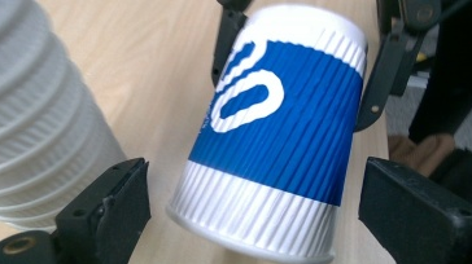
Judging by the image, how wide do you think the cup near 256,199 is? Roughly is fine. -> roughly 6 centimeters
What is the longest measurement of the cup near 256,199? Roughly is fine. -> roughly 9 centimeters
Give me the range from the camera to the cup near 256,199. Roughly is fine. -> roughly 10 centimeters
